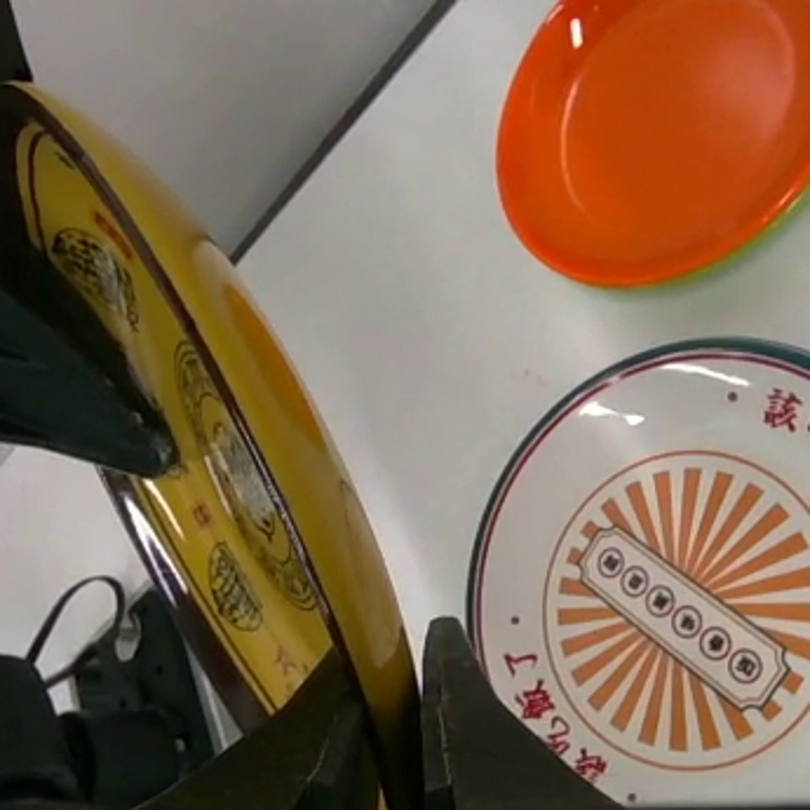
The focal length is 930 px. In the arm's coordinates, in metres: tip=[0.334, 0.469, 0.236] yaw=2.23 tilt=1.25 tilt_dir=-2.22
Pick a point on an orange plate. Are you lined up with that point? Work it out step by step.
Orange plate: at (682, 99)
Where the gripper would land, going straight down: (803, 706)
Offset right in the image ≈ -0.014 m
Offset up in the image ≈ 0.231 m
Image right, in the arm's axes = (cos(yaw), sin(yaw)) = (cos(2.23), sin(2.23)) = (-0.612, 0.790)
Image up, in the arm's axes = (-sin(yaw), cos(yaw)) = (-0.790, -0.612)
Move = offset right · image right + offset up · image up = -0.014 · (-0.612, 0.790) + 0.231 · (-0.790, -0.612) = (-0.174, -0.152) m
Goal = tip + move = (0.334, 0.469) + (-0.174, -0.152) = (0.160, 0.317) m
Length of the move = √((-0.174)² + (-0.152)²) = 0.231 m
Lined up (within 0.02 m)? 0.231 ≥ 0.02, so no
